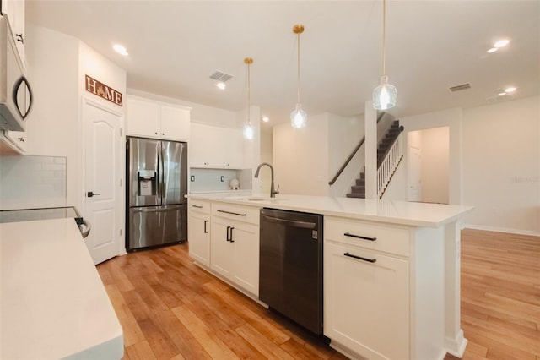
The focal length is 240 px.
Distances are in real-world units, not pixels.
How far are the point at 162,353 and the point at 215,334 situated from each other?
358 mm

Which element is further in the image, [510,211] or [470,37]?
[510,211]

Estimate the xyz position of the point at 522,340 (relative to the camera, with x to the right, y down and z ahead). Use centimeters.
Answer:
(179, 114, 168)

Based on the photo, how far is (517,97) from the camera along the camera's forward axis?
4.83 metres

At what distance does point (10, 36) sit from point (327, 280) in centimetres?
187

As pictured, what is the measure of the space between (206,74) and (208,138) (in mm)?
1397

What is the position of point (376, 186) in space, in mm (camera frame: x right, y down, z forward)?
(2253, 134, 5004)

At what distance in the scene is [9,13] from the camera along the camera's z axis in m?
1.33

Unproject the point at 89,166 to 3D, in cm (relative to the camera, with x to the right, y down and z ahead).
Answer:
(-229, -17, 301)

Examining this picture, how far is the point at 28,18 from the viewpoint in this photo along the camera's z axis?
249 cm

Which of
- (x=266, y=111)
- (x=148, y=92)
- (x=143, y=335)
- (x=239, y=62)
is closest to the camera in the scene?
(x=143, y=335)

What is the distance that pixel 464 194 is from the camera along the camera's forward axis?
5.57 meters

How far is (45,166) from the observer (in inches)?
104

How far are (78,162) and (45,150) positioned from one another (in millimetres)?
308

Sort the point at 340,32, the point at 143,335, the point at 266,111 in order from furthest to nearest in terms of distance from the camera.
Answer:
the point at 266,111
the point at 340,32
the point at 143,335

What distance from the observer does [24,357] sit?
29 centimetres

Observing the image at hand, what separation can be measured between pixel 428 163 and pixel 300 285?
26.0ft

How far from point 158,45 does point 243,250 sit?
8.89 ft

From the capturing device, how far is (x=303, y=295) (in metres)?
1.67

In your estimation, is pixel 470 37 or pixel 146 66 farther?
pixel 146 66

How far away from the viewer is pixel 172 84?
4.13 m

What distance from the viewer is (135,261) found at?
10.6 feet

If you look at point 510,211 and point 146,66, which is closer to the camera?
point 146,66
